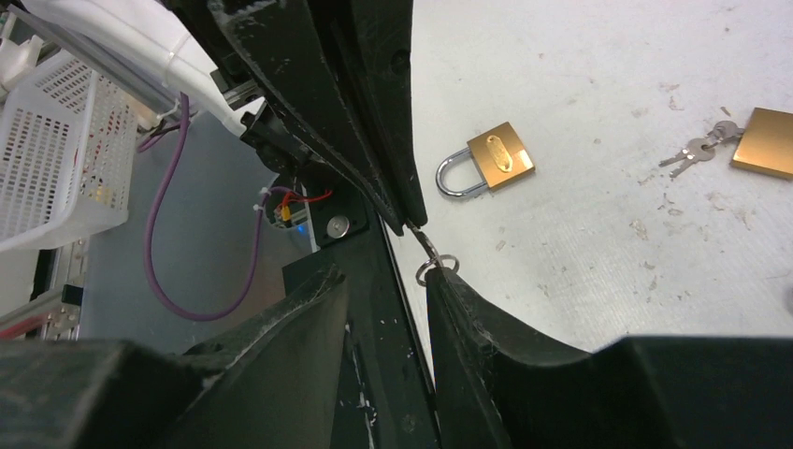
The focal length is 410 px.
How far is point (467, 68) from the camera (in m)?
0.513
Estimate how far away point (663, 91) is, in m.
0.402
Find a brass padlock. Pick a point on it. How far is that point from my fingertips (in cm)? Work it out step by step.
Where the fingertips would meet: pixel (385, 273), depth ≈ 14.9 cm
Brass padlock: pixel (497, 149), depth ≈ 43.4 cm
Forward = object depth - fingertip depth = 43.4 - 14.9 = 28.5 cm
Right of the fingertips ≈ 11.4 cm
Down from the fingertips ≈ -9.8 cm
Distance = √(forward² + right² + down²) = √(28.5² + 11.4² + (-9.8)²) = 32.2 cm
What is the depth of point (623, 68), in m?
0.429
